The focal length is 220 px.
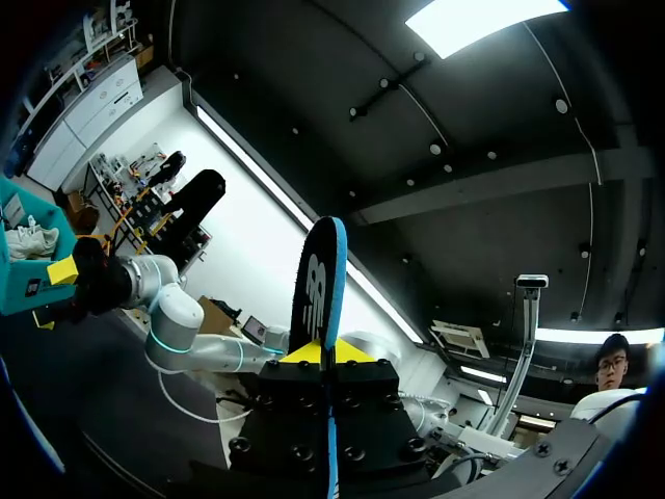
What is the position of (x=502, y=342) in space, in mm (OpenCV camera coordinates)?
(3102, 1582, 2827)

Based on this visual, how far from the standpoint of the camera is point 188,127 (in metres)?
2.569

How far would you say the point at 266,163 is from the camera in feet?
9.277

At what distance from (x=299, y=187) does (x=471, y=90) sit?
8.386 feet

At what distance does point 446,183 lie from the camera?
5.837 ft

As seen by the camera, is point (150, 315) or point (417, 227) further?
point (417, 227)

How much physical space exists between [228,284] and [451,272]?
3.343 metres

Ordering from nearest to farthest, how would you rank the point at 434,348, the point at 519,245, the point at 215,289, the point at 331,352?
1. the point at 331,352
2. the point at 519,245
3. the point at 215,289
4. the point at 434,348

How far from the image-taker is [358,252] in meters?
3.426

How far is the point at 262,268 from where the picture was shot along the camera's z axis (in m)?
3.100

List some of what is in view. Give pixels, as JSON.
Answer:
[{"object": "insole", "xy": [322, 276]}]

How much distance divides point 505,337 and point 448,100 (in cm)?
375.3

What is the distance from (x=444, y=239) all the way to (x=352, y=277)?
1.643 metres

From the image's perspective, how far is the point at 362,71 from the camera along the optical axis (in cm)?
165.1

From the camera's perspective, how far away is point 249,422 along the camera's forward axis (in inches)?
2.21

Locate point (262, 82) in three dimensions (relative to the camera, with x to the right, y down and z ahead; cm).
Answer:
(-103.7, -261.7, 245.7)

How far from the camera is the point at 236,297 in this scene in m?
2.866

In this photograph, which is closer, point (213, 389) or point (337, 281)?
point (337, 281)
